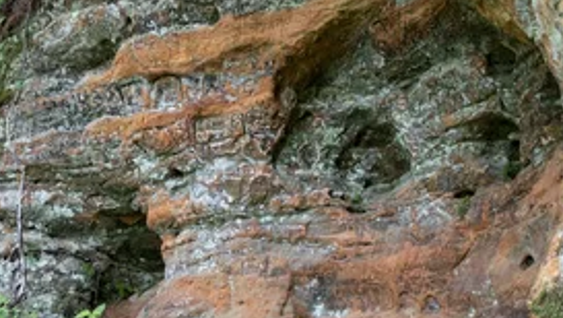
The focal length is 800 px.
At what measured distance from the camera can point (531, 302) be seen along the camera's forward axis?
4492 mm

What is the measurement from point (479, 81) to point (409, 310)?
7.79 ft

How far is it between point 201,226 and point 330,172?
4.76ft

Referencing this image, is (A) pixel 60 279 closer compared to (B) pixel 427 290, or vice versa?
(B) pixel 427 290

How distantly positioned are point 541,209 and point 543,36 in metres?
1.98

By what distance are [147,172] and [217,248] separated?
3.92 ft

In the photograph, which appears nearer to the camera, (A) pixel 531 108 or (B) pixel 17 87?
(A) pixel 531 108

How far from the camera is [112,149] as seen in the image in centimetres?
867

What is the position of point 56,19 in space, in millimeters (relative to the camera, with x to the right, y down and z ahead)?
(-2554, -1592, 9279)

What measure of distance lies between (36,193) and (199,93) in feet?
7.04

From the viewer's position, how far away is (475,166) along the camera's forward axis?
7714mm

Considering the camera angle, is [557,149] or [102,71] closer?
[557,149]

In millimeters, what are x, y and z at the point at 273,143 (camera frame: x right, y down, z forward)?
(-78, -160, 8221)

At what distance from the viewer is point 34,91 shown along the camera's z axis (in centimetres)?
920

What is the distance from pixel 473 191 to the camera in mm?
7678

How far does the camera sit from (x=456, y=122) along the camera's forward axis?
7.84 metres

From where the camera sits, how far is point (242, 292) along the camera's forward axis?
7682 mm

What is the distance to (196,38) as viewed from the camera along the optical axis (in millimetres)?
8421

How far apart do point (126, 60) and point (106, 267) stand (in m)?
2.29

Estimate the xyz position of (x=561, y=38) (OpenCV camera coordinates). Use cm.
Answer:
(176, -76, 489)

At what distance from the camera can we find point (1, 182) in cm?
906
